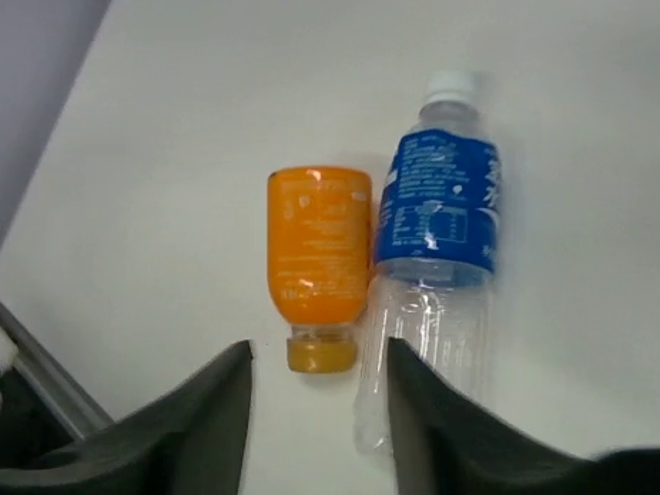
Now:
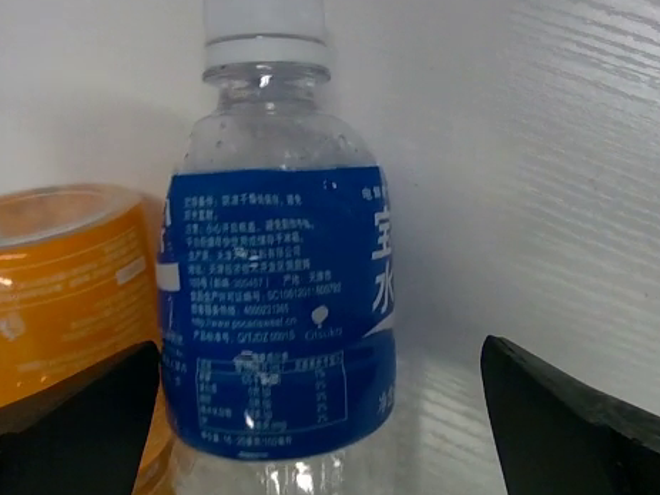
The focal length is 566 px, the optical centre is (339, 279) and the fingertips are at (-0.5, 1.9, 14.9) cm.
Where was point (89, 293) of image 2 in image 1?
[338, 194]
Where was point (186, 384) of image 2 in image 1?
[389, 222]
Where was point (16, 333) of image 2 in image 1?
[305, 204]
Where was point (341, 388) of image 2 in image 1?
[463, 226]
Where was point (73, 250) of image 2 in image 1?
[340, 173]
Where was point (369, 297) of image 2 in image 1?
[482, 193]
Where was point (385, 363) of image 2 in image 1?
[489, 231]
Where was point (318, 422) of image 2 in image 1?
[450, 238]
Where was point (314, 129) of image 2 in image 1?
[465, 126]
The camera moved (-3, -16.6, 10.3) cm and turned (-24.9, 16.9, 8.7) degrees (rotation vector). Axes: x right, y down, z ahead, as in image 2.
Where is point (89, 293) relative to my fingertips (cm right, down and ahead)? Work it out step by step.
Same point in image 1: (338, 194)
Lens distortion: small
Corrected for the turn = (338, 194) rotated by (24.9, -16.9, -8.7) degrees = (108, -93)
Shift in y = -93 - 293 = -386 px
Pixels from centre = -93 - 279 = -372 px
Depth = (focal length · move down - pixels from centre · move ahead) / shift = (566 · (-16.6) - (-372) · 10.3) / (-386) = (-9395.6 - (-3831.6)) / (-386) = -5564 / (-386) = 14.4 cm
Right of the camera = (x - centre x) · depth / focal length = (89 - 339) · 14.4 / 566 = -6.4 cm
Down from the camera = (y - centre y) · depth / focal length = (293 - 279) · 14.4 / 566 = 0.4 cm
From the fingertips = (right, down, depth) - fingertips = (-6.4, 0.4, 14.4) - (-0.5, 1.9, 14.9) = (-5.9, -1.5, -0.5) cm
Between the fingers? no
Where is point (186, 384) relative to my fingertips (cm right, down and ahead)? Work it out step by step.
Same point in image 1: (389, 222)
Lens distortion: small
Corrected for the turn = (389, 222) rotated by (24.9, -16.9, -8.7) degrees = (180, -56)
Shift in y = -56 - 384 = -440 px
Pixels from centre = -56 - 279 = -335 px
Depth = (focal length · move down - pixels from centre · move ahead) / shift = (566 · (-16.6) - (-335) · 10.3) / (-440) = (-9395.6 - (-3450.5)) / (-440) = -5945.1 / (-440) = 13.5 cm
Right of the camera = (x - centre x) · depth / focal length = (186 - 339) · 13.5 / 566 = -3.6 cm
Down from the camera = (y - centre y) · depth / focal length = (384 - 279) · 13.5 / 566 = 2.5 cm
From the fingertips = (right, down, depth) - fingertips = (-3.6, 2.5, 13.5) - (-0.5, 1.9, 14.9) = (-3.1, 0.6, -1.4) cm
Between the fingers? maybe
